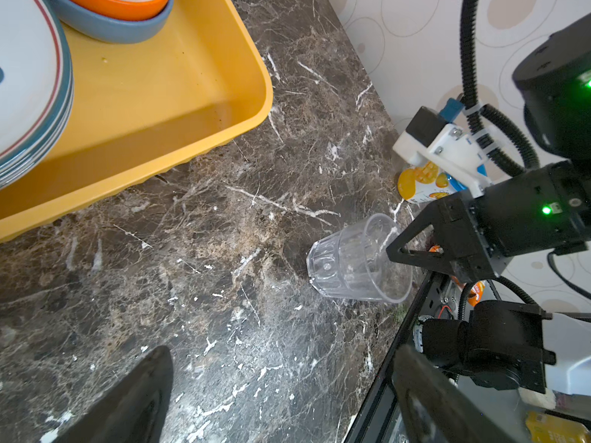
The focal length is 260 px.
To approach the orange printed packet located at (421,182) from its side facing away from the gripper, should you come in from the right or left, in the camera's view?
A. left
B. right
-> B
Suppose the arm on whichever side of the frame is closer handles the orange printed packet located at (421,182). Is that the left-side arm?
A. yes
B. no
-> B
